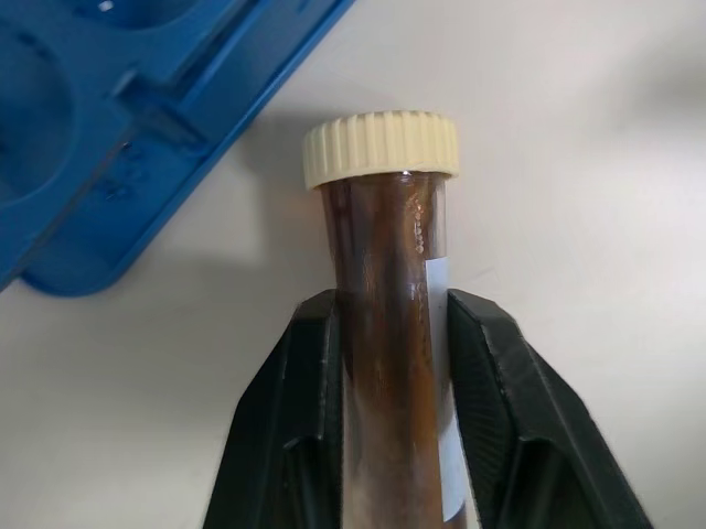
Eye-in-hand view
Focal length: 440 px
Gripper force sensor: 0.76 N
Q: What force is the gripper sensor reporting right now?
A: The gripper force sensor reads 0.76 N.
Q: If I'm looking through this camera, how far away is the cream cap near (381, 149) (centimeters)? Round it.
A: 8
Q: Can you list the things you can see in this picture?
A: Capped tube, black gripper jaws, blue plastic rack, pale surface
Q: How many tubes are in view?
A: There is one tube in view.
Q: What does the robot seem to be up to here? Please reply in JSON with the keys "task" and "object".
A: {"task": "gripping or handling an object", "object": "capped tube"}
